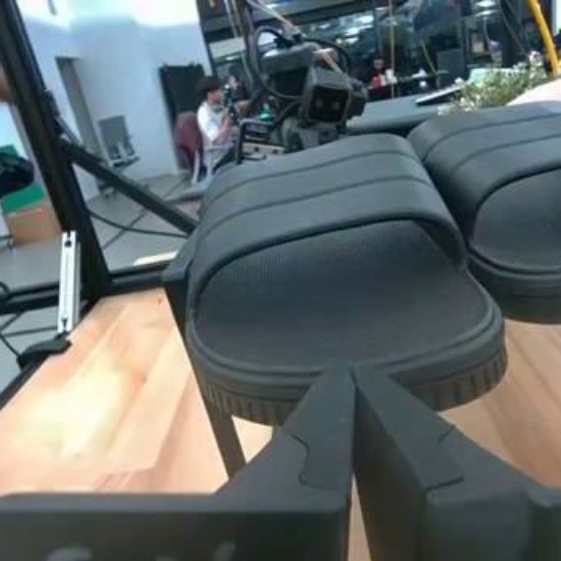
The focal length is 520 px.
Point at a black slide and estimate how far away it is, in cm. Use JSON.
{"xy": [333, 286], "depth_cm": 18.0}
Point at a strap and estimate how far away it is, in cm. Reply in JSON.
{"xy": [368, 190], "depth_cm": 19.6}
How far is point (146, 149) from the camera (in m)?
5.46
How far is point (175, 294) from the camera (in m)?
0.22
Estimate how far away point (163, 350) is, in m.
0.59
